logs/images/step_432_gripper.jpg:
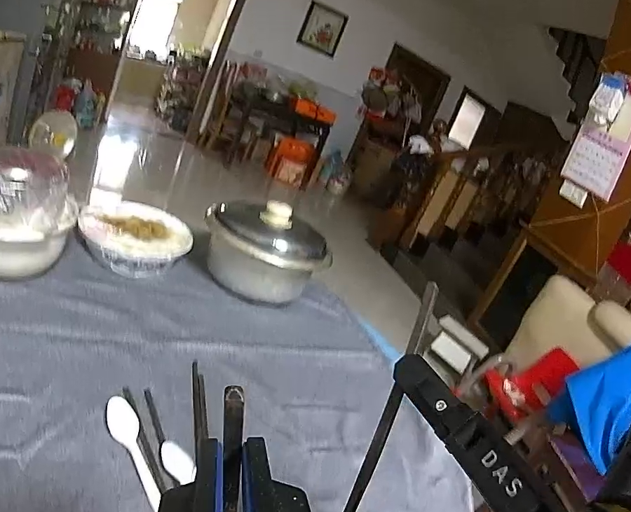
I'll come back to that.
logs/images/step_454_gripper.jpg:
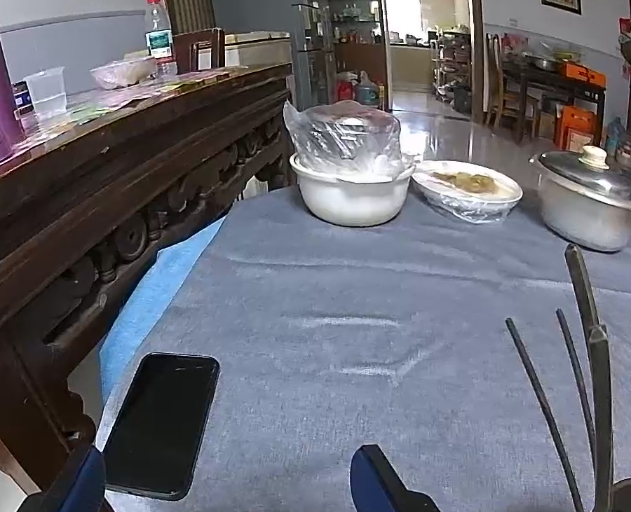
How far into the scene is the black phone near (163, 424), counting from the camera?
0.30 m

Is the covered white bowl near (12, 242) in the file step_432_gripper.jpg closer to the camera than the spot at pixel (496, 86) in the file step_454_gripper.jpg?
yes

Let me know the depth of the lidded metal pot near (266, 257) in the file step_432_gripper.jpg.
0.62 m

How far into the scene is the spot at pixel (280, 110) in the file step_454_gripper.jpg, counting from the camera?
0.98 m

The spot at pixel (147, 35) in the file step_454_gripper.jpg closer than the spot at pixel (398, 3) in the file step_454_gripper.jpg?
yes

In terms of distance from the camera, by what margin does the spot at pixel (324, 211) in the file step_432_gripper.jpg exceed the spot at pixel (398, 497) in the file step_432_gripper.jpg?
3.49 m

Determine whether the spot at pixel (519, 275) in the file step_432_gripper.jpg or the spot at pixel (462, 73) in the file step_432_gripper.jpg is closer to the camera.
the spot at pixel (519, 275) in the file step_432_gripper.jpg

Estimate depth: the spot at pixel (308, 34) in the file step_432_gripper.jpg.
4.46 m

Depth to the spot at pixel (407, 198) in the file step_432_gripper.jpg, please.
3.47 m

